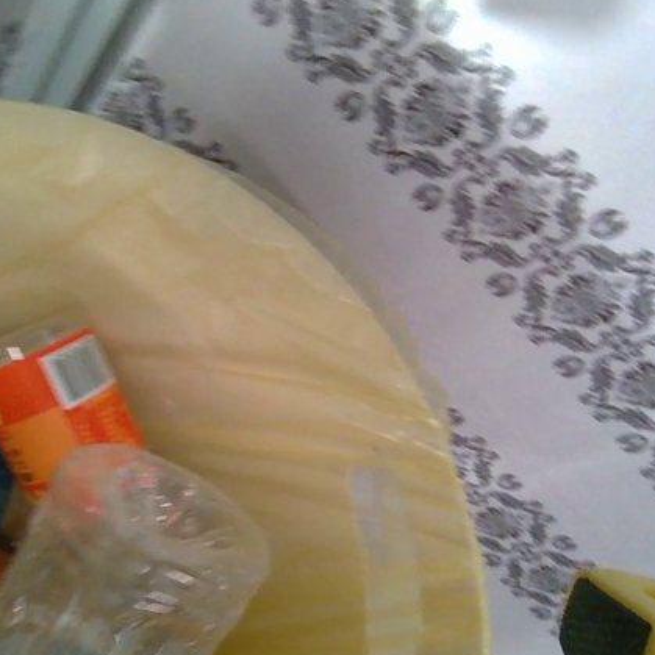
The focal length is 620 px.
Which side of the orange-labelled bottle near column 52, row 405 is its far side from the gripper, left or right, as the camera sees it? Answer: Left.
If the camera image were accidentally flipped horizontally once, which side of the gripper would the orange-labelled bottle near column 52, row 405 be on, left or right? Answer: Right.
